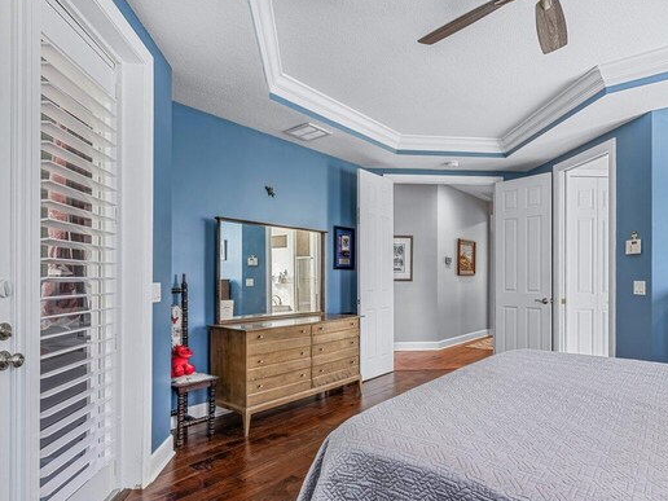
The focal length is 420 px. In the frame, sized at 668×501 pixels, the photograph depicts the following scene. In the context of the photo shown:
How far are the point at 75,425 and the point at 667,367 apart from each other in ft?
8.51

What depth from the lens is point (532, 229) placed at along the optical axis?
4380mm

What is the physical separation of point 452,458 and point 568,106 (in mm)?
3169

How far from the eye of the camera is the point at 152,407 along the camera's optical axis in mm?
2245

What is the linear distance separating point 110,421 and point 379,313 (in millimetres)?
3025

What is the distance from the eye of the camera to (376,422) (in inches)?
47.4

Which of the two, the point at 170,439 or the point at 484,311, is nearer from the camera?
the point at 170,439

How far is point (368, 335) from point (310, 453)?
190cm

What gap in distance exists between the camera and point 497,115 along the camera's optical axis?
3.75m

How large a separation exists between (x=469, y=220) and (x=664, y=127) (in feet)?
13.1

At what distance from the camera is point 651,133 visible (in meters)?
2.99

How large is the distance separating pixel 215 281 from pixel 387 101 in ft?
6.59

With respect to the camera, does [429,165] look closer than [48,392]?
No

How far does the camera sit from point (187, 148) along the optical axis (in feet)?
10.4

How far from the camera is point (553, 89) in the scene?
3.19 meters

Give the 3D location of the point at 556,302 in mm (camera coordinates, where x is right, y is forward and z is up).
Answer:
(2207, 4103, -515)

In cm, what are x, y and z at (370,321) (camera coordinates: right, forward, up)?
(40, 447, -76)

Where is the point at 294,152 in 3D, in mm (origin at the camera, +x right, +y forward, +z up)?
(-368, 4045, 930)

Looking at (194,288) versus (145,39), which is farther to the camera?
(194,288)

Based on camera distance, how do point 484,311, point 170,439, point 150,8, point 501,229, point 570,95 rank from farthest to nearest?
point 484,311 → point 501,229 → point 570,95 → point 170,439 → point 150,8

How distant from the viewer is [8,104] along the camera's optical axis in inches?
52.1

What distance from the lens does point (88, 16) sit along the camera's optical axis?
5.88 ft

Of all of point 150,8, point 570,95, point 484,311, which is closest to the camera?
point 150,8
